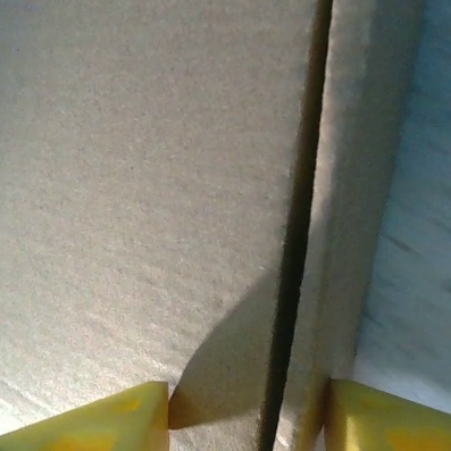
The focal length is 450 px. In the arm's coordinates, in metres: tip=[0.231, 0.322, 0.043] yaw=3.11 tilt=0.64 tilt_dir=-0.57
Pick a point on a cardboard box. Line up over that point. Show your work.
Cardboard box: pixel (101, 175)
Spot straight below the gripper: (248, 404)
Gap right in the image ≈ -0.036 m
Gap up in the image ≈ 0.048 m
Image right, in the arm's axes = (cos(yaw), sin(yaw)) = (cos(3.11), sin(3.11)) = (-1.000, 0.032)
Image up, in the arm's axes = (-sin(yaw), cos(yaw)) = (-0.032, -1.000)
Move = gap right · image right + gap up · image up = -0.036 · (-1.000, 0.032) + 0.048 · (-0.032, -1.000) = (0.034, -0.049) m
New position = tip + move = (0.231, 0.322) + (0.034, -0.049) = (0.265, 0.273) m
Distance to move = √(0.034² + (-0.049)²) = 0.060 m
Lined up before moving (within 0.02 m)? 0.060 ≥ 0.02, so no
